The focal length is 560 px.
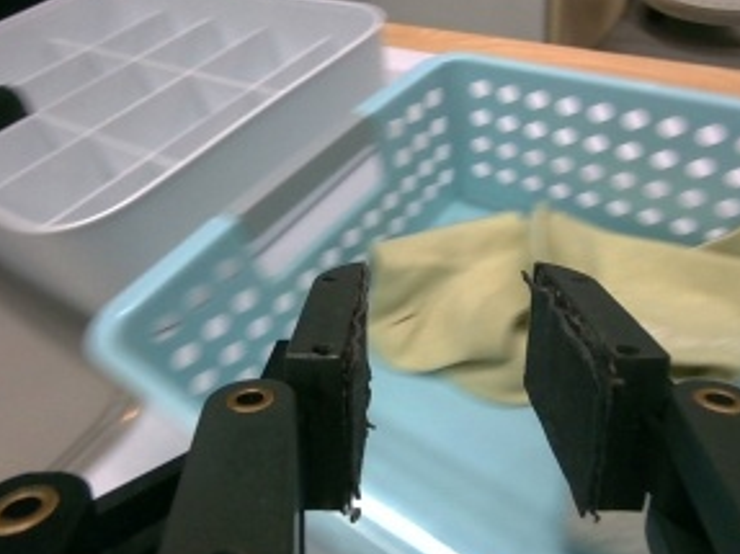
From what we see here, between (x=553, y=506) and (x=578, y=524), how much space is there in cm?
1.1

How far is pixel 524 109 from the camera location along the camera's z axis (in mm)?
261

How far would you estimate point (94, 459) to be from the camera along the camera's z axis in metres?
0.241

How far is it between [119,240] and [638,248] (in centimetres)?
22.8

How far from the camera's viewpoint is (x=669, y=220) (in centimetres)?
24.6

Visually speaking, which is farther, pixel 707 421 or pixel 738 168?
pixel 738 168

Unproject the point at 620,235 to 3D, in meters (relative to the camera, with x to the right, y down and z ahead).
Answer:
(0.123, -0.020, 0.267)

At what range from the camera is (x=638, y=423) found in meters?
0.071

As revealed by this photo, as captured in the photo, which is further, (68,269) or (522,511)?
(68,269)

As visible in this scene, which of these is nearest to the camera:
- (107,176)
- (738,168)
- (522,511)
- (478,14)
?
(522,511)

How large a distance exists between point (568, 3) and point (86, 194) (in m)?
1.437

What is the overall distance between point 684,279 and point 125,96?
37.9 cm

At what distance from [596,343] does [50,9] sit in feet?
1.751

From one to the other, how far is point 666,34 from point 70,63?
177.6 centimetres

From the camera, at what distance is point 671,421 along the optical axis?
0.219 ft

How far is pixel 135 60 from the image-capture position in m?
0.407

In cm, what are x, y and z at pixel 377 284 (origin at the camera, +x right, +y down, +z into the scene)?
(0.4, 0.3, 25.0)

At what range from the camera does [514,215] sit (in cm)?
27.3

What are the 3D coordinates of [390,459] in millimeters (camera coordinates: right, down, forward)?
(8, 70, 215)

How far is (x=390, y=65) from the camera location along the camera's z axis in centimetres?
46.1

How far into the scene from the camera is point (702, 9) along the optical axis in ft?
5.022

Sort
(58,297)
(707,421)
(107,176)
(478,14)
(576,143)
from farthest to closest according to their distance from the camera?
(478,14) → (107,176) → (58,297) → (576,143) → (707,421)

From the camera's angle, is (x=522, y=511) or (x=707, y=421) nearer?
(x=707, y=421)
